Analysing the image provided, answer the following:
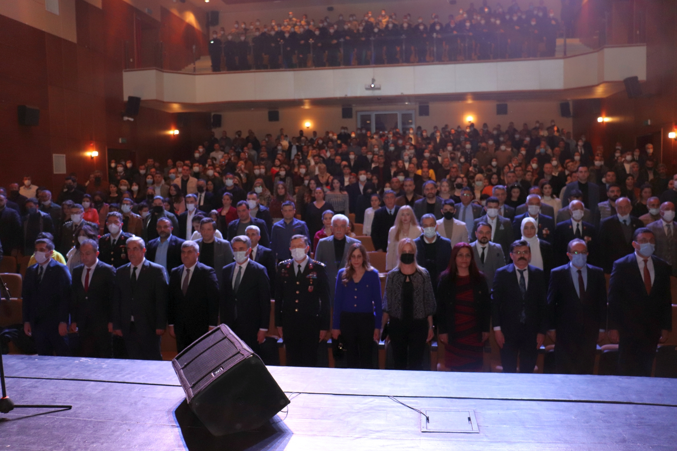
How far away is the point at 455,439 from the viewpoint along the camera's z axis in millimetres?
2402

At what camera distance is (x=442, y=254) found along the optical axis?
5281 mm

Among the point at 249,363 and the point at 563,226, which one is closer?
the point at 249,363

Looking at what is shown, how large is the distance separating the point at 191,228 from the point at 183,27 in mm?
12683

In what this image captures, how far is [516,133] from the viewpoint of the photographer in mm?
14305

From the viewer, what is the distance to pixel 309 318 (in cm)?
441

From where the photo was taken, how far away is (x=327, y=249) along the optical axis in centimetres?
538

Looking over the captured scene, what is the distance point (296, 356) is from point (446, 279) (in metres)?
1.42

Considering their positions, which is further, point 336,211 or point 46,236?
point 336,211

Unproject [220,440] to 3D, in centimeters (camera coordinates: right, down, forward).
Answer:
(-56, 102, 248)

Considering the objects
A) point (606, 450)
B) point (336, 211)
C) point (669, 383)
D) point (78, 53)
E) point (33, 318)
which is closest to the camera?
point (606, 450)

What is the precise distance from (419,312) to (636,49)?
10849mm

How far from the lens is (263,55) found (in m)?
15.1

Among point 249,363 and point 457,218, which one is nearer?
point 249,363

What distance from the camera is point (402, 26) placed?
14453 mm

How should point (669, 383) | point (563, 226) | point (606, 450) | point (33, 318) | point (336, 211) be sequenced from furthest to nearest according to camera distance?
1. point (336, 211)
2. point (563, 226)
3. point (33, 318)
4. point (669, 383)
5. point (606, 450)

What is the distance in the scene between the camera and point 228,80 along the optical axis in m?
15.3

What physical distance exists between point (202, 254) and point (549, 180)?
6.22 meters

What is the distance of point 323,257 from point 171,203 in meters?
4.65

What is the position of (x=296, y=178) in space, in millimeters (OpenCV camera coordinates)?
(-898, -987, 11109)

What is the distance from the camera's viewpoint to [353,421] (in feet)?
8.52

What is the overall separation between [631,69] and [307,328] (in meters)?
11.1

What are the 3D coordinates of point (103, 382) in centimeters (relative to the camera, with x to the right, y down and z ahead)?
(-139, 93, 312)
